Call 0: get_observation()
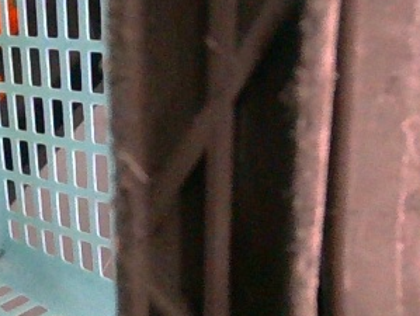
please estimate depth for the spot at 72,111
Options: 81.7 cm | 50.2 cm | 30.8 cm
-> 30.8 cm
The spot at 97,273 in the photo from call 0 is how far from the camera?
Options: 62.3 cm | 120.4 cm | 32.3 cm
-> 32.3 cm
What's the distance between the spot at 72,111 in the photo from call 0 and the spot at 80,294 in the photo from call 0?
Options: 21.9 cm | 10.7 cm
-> 10.7 cm
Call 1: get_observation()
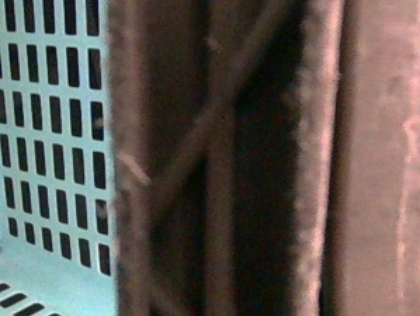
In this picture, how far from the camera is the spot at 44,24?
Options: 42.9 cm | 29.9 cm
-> 29.9 cm
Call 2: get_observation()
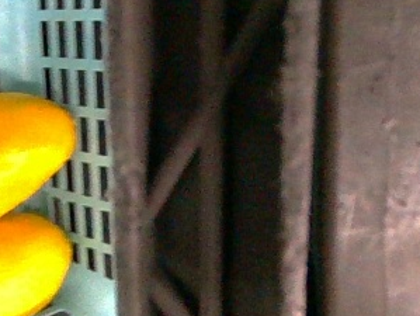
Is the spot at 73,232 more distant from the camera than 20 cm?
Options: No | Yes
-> Yes
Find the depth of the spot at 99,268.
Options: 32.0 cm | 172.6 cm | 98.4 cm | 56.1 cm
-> 32.0 cm
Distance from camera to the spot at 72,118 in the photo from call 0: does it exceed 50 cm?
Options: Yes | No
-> No
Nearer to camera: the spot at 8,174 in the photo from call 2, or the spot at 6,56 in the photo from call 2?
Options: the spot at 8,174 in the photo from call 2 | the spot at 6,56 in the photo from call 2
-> the spot at 8,174 in the photo from call 2
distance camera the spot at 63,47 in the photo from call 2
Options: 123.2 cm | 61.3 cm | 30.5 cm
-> 30.5 cm
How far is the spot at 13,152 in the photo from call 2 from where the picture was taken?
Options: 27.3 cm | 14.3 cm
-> 27.3 cm
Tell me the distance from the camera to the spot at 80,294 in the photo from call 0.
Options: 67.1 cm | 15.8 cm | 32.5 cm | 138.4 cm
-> 32.5 cm
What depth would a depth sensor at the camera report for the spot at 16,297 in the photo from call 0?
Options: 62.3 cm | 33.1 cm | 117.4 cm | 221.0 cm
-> 33.1 cm
